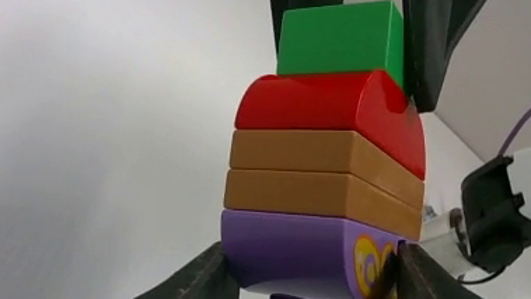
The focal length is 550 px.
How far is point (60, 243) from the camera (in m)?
0.34
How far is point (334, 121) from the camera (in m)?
0.12
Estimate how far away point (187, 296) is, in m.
0.10
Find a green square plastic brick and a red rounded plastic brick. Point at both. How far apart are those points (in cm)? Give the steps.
Green square plastic brick: pixel (338, 40), depth: about 14.3 cm
Red rounded plastic brick: pixel (328, 110), depth: about 12.4 cm
Offset across the image: about 2.1 cm
Depth offset = 14.3 - 12.4 = 1.9 cm
Distance = sqrt(offset across the image^2 + depth offset^2) = sqrt(2.1^2 + 1.9^2) = 2.8 cm
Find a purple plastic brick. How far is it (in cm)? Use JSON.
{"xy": [300, 250], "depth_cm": 12.1}
